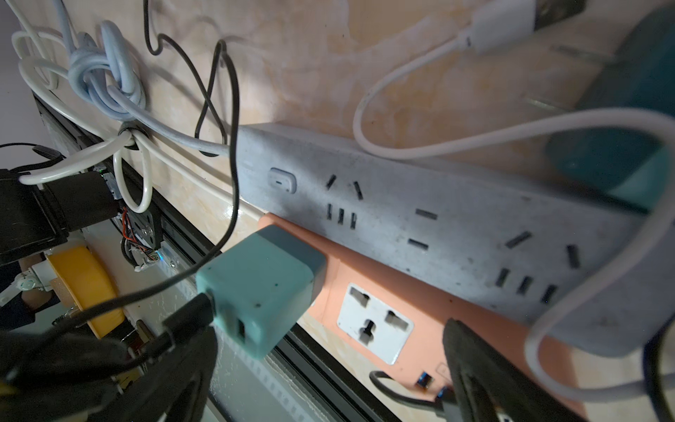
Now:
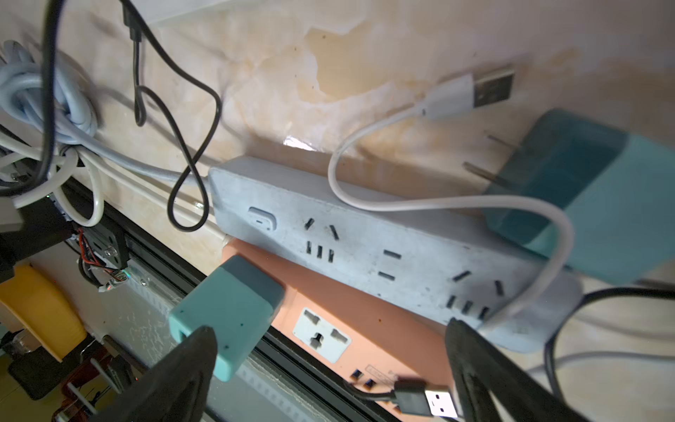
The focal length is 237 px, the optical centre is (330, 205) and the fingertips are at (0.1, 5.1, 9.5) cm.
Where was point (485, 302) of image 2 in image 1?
[552, 278]
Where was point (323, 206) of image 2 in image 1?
[347, 159]
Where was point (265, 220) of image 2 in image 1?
[285, 180]
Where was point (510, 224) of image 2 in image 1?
[592, 159]
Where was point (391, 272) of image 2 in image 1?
[424, 239]
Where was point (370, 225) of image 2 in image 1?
[400, 177]
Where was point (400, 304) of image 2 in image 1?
[433, 282]
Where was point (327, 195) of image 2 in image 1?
[351, 148]
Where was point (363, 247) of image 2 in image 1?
[390, 207]
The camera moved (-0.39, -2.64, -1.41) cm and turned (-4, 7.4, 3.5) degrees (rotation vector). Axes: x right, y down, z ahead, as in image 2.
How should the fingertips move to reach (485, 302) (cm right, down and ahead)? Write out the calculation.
Match in image 1: (552, 278)
Lens distortion: small
With the camera's turn undone = (552, 278) rotated by (4, -7.4, -3.5) degrees = (501, 243)
Disparity in y = 243 - 302 = -59 px
Pixels from centre = 243 - 205 = 38 px
Depth = (focal length * move down - pixels from centre * move ahead) / disparity = (237 * (-2.64) - 38 * (-1.41)) / (-59) = (-625.68 - (-53.58)) / (-59) = -572.1 / (-59) = 9.7 cm
Right of the camera: about 6.4 cm
Down from the camera: about 3.7 cm
From the fingertips = (right, down, depth) - fingertips = (6.4, 3.7, 9.7) - (0.1, 5.1, 9.5) = (6.3, -1.4, 0.2) cm
Would the fingertips close on that exact spot? no
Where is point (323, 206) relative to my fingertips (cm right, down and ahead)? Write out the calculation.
Match in image 1: (347, 159)
Lens distortion: small
With the camera's turn undone = (347, 159) rotated by (4, -7.4, -3.5) degrees = (313, 142)
Disparity in y = 142 - 206 = -64 px
Pixels from centre = 142 - 205 = -63 px
Depth = (focal length * move down - pixels from centre * move ahead) / disparity = (237 * (-2.64) - (-63) * (-1.41)) / (-64) = (-625.68 - 88.83) / (-64) = -714.51 / (-64) = 11.2 cm
Right of the camera = (x - centre x) * depth / focal length = (323 - 330) * 11.2 / 237 = -0.3 cm
Down from the camera = (y - centre y) * depth / focal length = (206 - 205) * 11.2 / 237 = 0.0 cm
From the fingertips = (right, down, depth) - fingertips = (-0.3, 0.0, 11.2) - (0.1, 5.1, 9.5) = (-0.4, -5.1, 1.7) cm
Would the fingertips close on that exact spot? no
